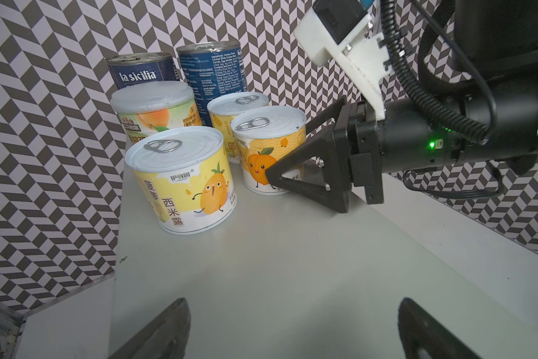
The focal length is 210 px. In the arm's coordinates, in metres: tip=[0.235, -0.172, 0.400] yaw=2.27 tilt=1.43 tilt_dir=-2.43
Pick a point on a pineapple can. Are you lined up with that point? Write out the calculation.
Pineapple can: at (177, 156)
Spot straight below the gripper: (294, 349)
Offset right in the image ≈ -0.086 m
Offset up in the image ≈ 0.103 m
Image right, in the arm's axes = (cos(yaw), sin(yaw)) = (cos(2.27), sin(2.27)) = (-0.644, 0.765)
Image up, in the arm's axes = (-sin(yaw), cos(yaw)) = (-0.765, -0.644)
Move = offset right × image right + offset up × image up = -0.086 × (-0.644, 0.765) + 0.103 × (-0.765, -0.644) = (-0.023, -0.132) m
New position = tip + move = (0.235, -0.172) + (-0.023, -0.132) = (0.212, -0.304) m
Distance to move = √((-0.023)² + (-0.132)²) = 0.134 m
Lined up (within 0.02 m)? 0.134 ≥ 0.02, so no
